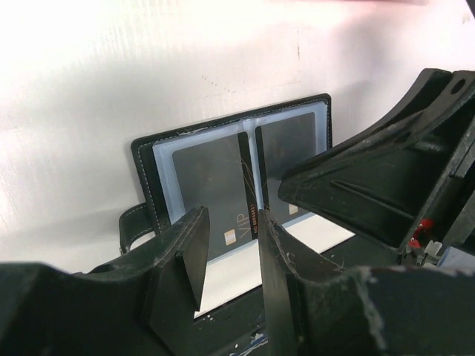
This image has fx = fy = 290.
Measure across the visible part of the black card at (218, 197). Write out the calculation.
Actual span ≈ 5.3 cm
Opposite edges: (184, 206), (254, 189)
Span in pixels = √((254 - 184)² + (206 - 189)²) = 72 px
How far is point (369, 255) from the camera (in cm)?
33.9
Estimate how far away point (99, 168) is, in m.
0.164
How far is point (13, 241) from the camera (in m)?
0.152
